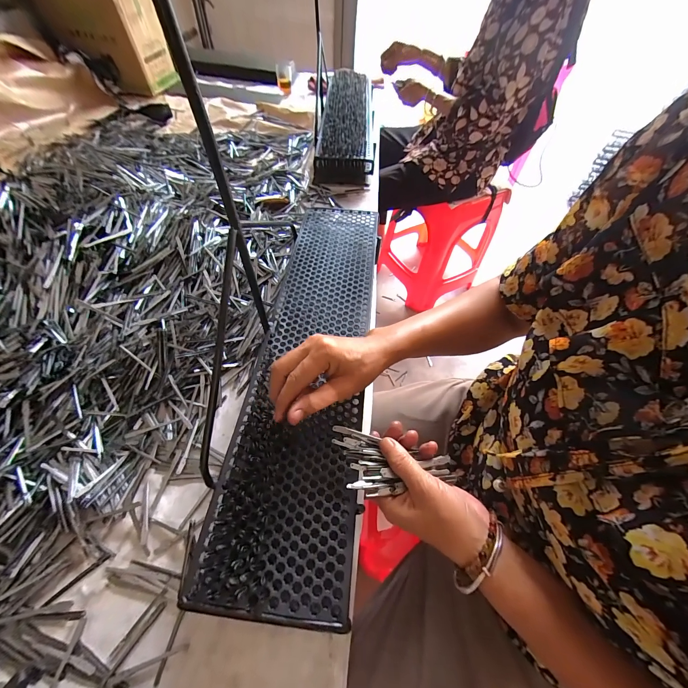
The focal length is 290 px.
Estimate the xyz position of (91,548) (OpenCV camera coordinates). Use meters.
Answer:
(-0.273, 0.221, 0.313)

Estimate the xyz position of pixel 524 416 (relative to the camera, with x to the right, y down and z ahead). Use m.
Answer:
(0.159, 0.064, 0.254)

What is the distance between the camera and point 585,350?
203mm

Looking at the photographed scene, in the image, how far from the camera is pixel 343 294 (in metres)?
0.44

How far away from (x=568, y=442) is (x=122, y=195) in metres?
0.68

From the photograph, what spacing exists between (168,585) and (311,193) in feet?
2.51

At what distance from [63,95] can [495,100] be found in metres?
1.27

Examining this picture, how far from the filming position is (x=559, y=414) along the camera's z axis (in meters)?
0.23

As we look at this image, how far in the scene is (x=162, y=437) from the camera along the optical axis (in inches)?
14.72

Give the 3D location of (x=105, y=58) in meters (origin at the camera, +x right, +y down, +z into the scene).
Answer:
(-0.776, -0.931, 0.941)

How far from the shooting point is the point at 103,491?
0.34m

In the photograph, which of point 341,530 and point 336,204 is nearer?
point 341,530

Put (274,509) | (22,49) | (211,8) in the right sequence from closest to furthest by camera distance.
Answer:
(274,509)
(22,49)
(211,8)

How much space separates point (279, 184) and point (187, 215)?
0.30 metres

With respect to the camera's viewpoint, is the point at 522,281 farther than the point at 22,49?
No

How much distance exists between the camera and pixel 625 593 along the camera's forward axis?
172 millimetres

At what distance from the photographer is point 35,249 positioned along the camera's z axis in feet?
1.36

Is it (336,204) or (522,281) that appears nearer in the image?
(522,281)

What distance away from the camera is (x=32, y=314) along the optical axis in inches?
15.54

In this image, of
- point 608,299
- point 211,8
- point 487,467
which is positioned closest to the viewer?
point 608,299

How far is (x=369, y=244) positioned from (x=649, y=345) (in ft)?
1.32

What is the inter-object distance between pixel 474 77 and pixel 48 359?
1.10 metres

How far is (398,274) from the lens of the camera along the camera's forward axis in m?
1.31
